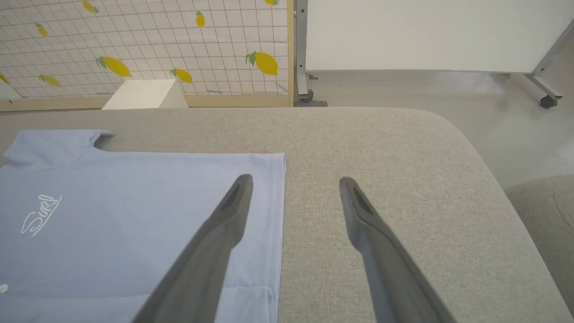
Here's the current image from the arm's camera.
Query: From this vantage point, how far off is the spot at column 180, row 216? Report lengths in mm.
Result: Somewhere near 269 millimetres.
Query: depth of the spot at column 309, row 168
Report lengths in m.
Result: The camera is 0.315 metres from the spot at column 309, row 168.
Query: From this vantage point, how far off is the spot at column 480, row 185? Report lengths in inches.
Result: About 12.1 inches from the camera.
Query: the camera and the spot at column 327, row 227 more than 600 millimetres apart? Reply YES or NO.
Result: NO
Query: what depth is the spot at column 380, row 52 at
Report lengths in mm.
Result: 963 millimetres, roughly.
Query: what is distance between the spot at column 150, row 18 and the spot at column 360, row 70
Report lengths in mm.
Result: I get 867 millimetres.
